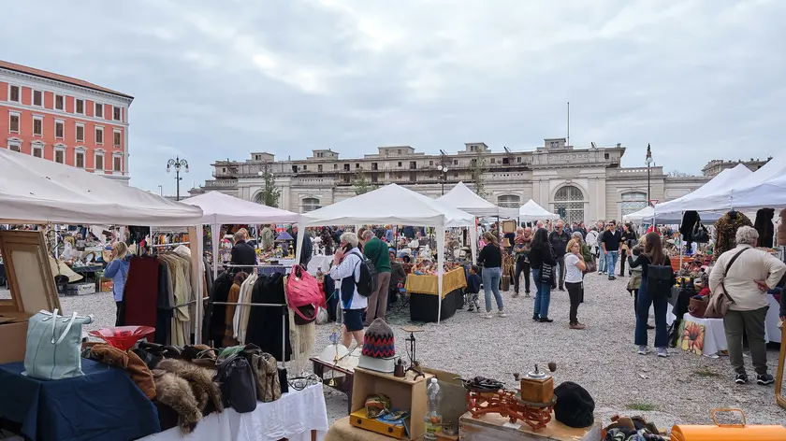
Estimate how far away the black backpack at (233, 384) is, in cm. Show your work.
Edge pixels: (228, 358), (247, 412)
Physical size ≈ 38.1 cm
Apparent size = √((247 − 228)² + (412 − 358)²) = 57 px
Focal length ≈ 480 px
Depth = focal length × physical size / apparent size = 480 × 38.1 / 57 = 320.8 cm
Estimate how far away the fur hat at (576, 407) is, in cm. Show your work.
Edge pixels: (573, 381), (573, 428)
Physical size ≈ 25.1 cm
Apparent size = 428 − 381 = 47 px
Depth = focal length × physical size / apparent size = 480 × 25.1 / 47 = 256.3 cm
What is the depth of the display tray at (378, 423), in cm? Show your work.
Edge pixels: (349, 416), (407, 429)
Physical size ≈ 36.1 cm
Apparent size = √((407 − 349)² + (429 − 416)²) = 59 px
Depth = focal length × physical size / apparent size = 480 × 36.1 / 59 = 293.7 cm
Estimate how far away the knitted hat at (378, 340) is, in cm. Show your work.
Edge pixels: (378, 317), (378, 358)
Physical size ≈ 26.3 cm
Apparent size = 358 − 317 = 41 px
Depth = focal length × physical size / apparent size = 480 × 26.3 / 41 = 307.9 cm
